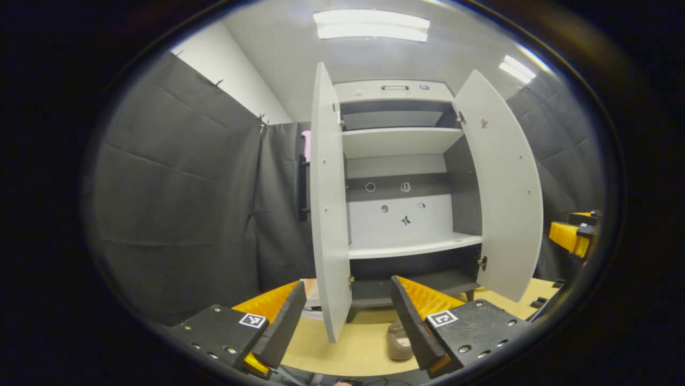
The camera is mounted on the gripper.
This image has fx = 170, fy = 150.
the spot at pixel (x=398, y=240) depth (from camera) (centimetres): 77.7
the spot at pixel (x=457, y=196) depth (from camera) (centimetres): 67.5
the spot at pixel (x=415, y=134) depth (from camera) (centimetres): 59.4
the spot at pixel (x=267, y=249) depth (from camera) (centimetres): 105.3
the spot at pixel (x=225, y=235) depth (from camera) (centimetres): 81.5
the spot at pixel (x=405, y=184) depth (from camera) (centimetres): 81.3
